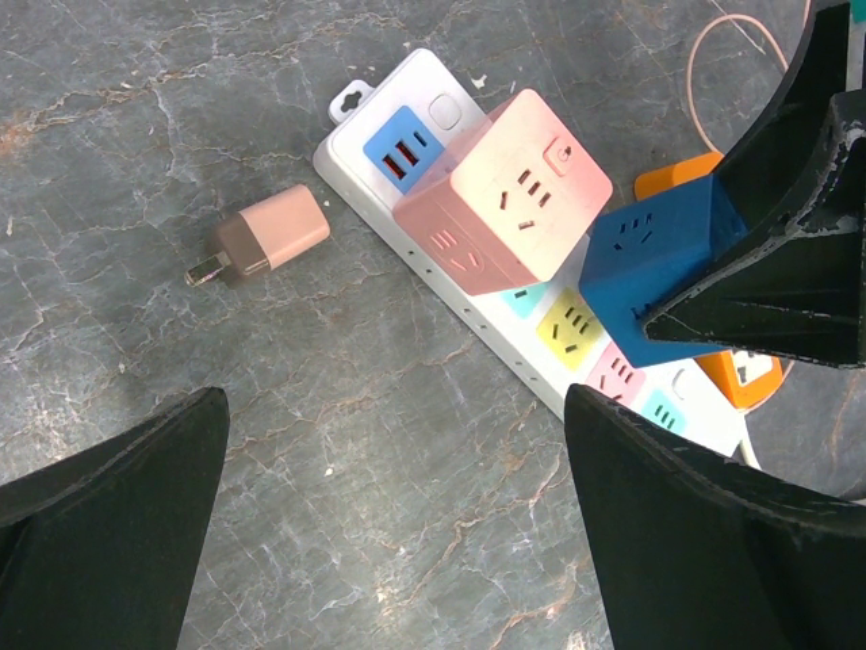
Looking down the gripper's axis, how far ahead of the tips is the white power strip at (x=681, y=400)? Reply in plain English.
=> Roughly 10.3 centimetres.
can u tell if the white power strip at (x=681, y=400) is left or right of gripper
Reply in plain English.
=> Right, no doubt.
